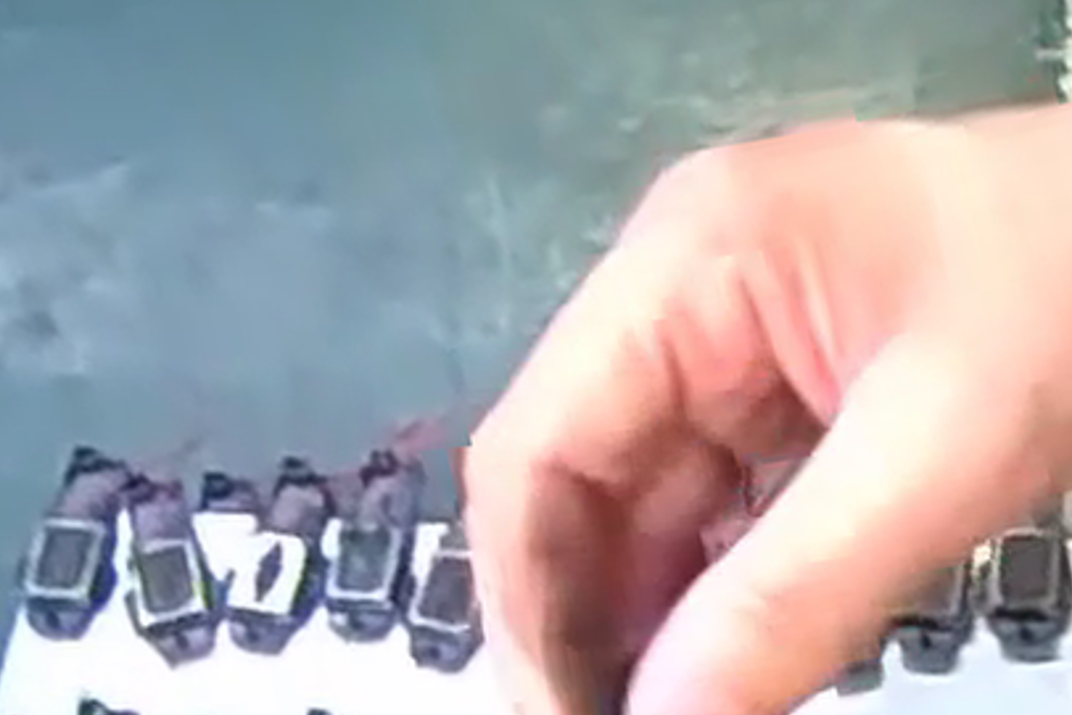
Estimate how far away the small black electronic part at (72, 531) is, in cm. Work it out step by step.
Edge pixels: (106, 455), (46, 636)
Actual size ≈ 3.6 cm
Apparent size = √((106 − 46)² + (636 − 455)²) = 191 px
Focal length ≈ 2020 px
Depth = focal length × actual size / apparent size = 2020 × 3.6 / 191 = 38.1 cm
